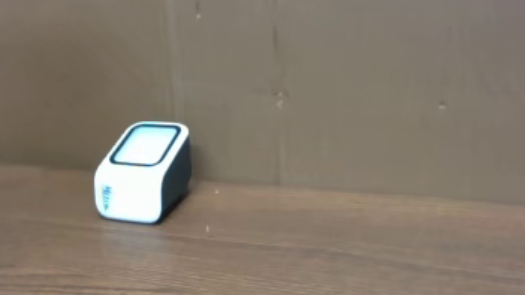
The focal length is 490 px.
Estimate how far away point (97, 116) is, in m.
0.724
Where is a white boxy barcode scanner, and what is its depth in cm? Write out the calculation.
Pixel: (142, 177)
Edges: (96, 172), (190, 172)
Size in the image = 190 − 96 = 94 px
Actual size ≈ 11.5 cm
Depth = focal length × actual size / size in the image = 490 × 11.5 / 94 = 59.9 cm
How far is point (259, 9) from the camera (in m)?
0.581
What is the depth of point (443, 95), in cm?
55.4
